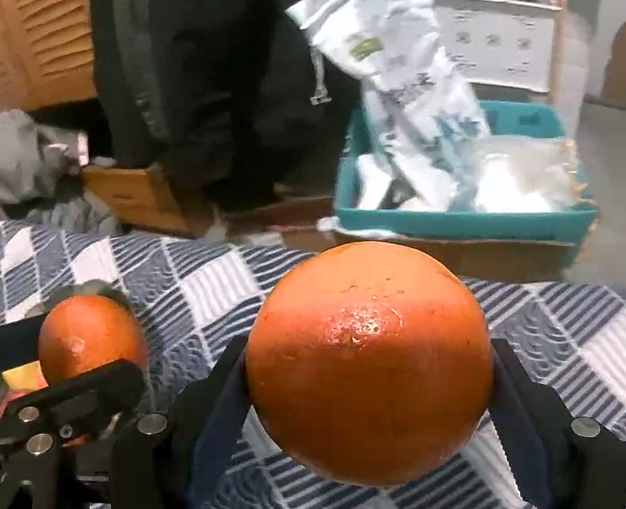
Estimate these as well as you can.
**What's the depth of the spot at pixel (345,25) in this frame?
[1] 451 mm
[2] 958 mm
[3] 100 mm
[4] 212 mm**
1

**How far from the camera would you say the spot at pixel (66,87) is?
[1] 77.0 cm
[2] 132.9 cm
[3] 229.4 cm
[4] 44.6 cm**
1

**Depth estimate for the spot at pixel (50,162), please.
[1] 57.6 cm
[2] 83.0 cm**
2

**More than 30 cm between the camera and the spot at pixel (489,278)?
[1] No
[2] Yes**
2

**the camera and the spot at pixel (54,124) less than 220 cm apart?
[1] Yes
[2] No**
1

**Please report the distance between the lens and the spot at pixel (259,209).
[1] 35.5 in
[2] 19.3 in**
1

